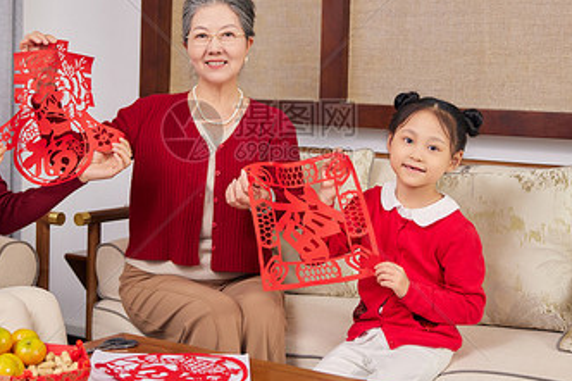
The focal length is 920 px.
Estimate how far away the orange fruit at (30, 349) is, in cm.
154.9
